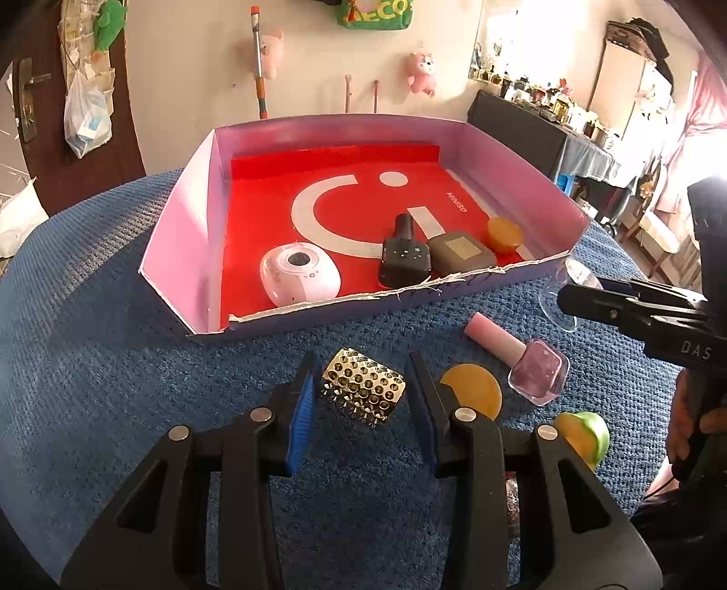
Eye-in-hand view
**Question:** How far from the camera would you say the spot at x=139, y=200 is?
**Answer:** Approx. 25.8 cm

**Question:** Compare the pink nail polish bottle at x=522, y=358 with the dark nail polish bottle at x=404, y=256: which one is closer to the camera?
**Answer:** The pink nail polish bottle

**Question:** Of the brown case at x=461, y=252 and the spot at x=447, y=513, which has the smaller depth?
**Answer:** The spot at x=447, y=513

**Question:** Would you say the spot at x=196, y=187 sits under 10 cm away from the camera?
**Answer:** Nope

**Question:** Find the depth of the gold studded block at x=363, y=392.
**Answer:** Approx. 10.5 cm

